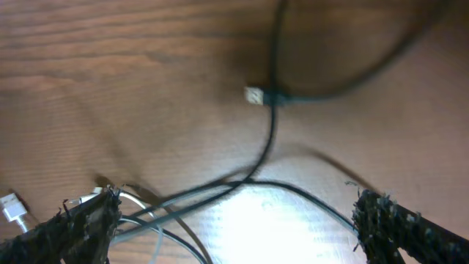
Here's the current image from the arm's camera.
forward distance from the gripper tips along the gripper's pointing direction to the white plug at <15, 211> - 11.6 centimetres
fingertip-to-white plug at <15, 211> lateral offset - 22.7 centimetres to the left
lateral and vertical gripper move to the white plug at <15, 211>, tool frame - 22.7 centimetres to the left, then 10.8 centimetres down
